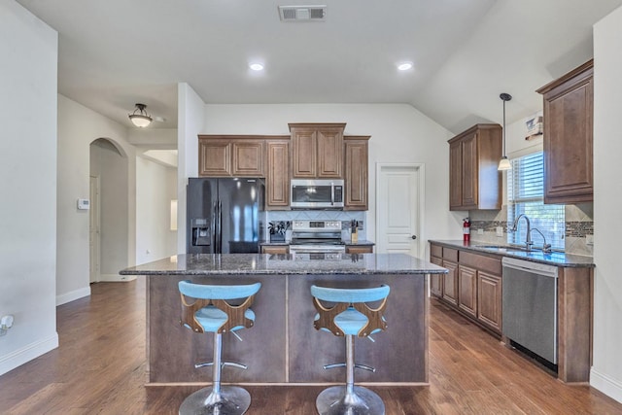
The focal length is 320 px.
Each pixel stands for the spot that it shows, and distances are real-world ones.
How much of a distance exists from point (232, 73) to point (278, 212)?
2.05 meters

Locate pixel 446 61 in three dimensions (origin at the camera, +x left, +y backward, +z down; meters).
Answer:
(-1.55, -3.65, -1.67)

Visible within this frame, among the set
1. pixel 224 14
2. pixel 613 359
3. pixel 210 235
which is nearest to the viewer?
pixel 613 359

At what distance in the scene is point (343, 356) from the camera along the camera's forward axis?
240cm

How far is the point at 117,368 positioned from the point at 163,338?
0.66 m

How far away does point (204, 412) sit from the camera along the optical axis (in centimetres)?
200

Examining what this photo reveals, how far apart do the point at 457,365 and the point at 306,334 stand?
53.3 inches

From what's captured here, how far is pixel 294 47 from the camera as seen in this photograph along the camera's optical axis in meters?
3.31

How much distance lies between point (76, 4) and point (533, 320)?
4650mm

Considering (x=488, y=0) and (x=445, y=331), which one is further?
(x=445, y=331)

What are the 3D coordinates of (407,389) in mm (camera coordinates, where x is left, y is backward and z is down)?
(-705, -2326, 1326)

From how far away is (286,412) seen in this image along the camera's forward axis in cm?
204

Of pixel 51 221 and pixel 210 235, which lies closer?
pixel 51 221

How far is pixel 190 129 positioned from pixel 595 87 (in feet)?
14.0

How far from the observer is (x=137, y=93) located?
450 centimetres

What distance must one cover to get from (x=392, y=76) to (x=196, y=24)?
2355 millimetres

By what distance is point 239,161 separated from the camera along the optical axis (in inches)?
183

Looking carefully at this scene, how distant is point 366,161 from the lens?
15.5ft

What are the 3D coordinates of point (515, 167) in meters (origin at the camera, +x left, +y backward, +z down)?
(-2.57, -4.00, -0.50)

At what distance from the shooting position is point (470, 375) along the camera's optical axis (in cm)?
252

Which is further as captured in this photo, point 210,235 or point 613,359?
point 210,235

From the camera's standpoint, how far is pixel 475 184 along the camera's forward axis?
4184 millimetres

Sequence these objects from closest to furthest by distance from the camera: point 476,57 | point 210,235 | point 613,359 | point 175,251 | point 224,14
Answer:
1. point 613,359
2. point 224,14
3. point 476,57
4. point 210,235
5. point 175,251
